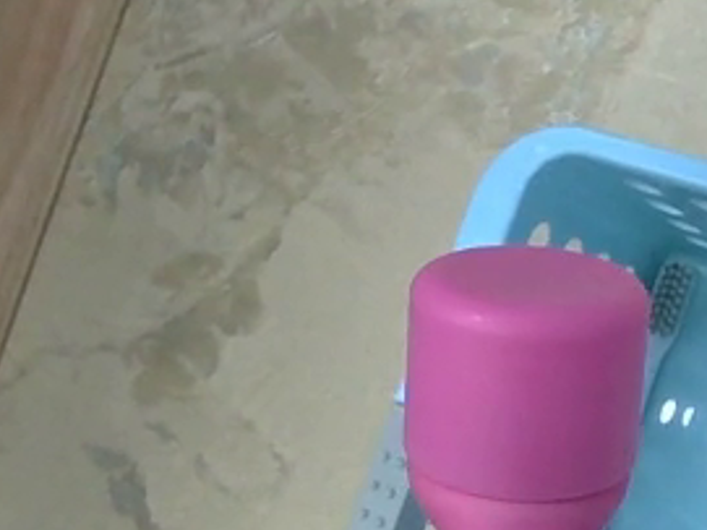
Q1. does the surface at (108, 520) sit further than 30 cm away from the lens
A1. Yep

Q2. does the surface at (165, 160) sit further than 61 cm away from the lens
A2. Nope

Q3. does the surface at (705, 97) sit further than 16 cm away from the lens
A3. Yep

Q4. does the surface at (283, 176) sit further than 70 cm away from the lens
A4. Nope

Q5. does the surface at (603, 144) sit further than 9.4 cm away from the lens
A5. Yep

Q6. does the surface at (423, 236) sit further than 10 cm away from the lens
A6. Yep

